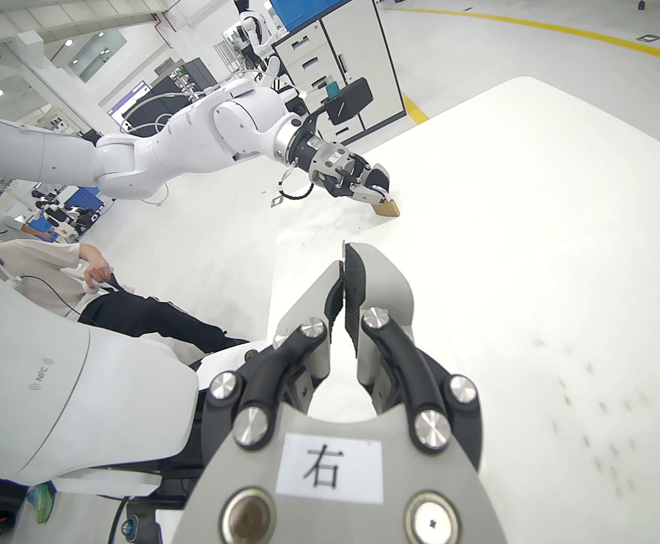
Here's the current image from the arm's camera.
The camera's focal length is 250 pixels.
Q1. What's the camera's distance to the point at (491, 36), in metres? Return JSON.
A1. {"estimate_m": 2.281}

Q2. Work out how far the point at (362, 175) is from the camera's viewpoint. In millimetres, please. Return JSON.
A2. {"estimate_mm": 382}

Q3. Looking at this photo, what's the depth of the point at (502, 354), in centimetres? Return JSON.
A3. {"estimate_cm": 22.6}

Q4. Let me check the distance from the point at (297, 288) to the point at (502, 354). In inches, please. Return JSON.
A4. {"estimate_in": 11.7}

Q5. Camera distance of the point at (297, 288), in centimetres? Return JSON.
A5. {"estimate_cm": 42.5}

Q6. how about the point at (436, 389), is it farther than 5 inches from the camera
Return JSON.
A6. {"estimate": false}

